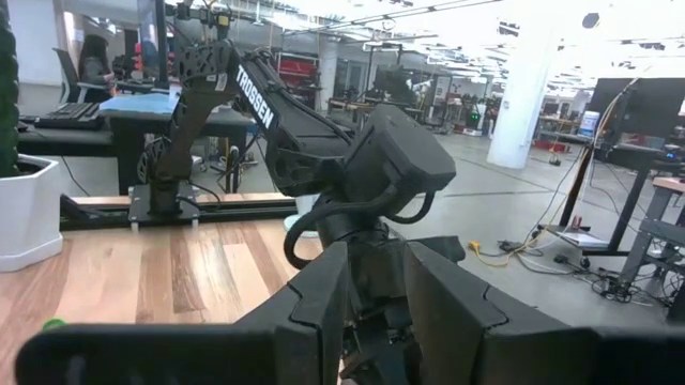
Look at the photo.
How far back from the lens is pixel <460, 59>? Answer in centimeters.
521.6 cm.
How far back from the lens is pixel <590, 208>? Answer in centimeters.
363.3 cm.
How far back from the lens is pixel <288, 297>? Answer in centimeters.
6.9 cm.
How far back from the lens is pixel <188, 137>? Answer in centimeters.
58.8 cm.
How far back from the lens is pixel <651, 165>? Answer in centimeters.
263.3 cm.
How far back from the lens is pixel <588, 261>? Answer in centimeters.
286.1 cm.
